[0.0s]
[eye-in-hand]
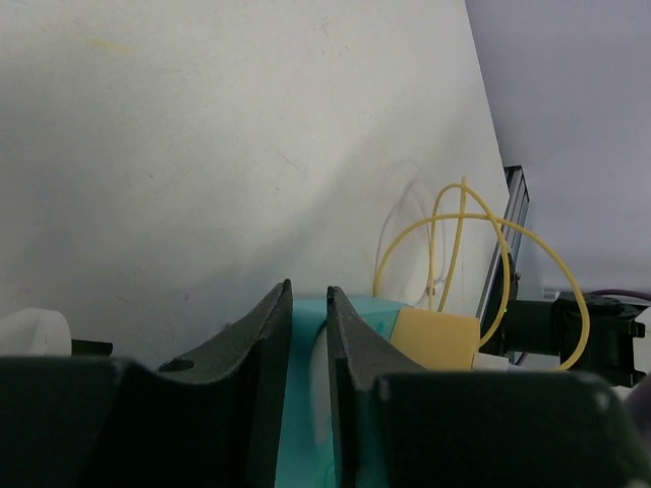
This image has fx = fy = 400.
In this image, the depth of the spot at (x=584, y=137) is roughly 58 centimeters.
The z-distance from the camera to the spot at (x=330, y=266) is 24 centimeters.
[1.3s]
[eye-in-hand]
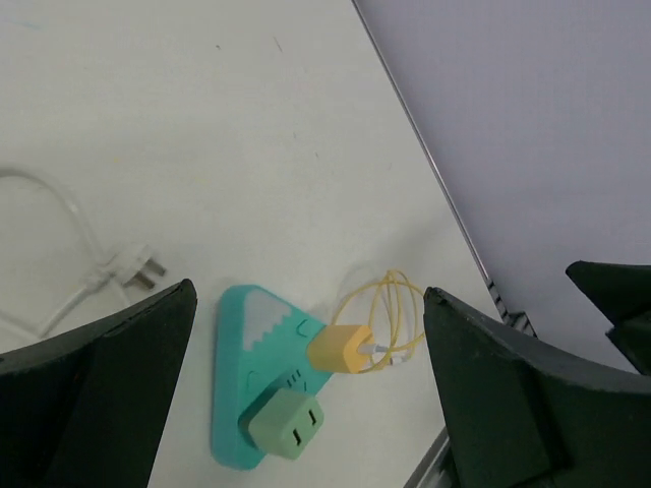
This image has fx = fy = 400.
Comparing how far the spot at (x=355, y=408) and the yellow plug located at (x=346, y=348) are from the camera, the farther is the spot at (x=355, y=408).
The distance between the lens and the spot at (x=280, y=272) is 40 centimeters.
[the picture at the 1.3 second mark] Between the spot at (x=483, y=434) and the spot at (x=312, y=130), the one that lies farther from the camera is the spot at (x=312, y=130).
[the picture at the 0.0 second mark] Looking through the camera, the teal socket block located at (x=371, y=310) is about 20 centimeters away.
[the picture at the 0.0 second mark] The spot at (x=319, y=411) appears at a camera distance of 15 centimeters.
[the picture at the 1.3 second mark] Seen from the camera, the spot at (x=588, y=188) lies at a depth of 62 centimeters.
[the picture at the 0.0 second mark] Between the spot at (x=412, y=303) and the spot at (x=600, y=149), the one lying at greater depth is the spot at (x=600, y=149).
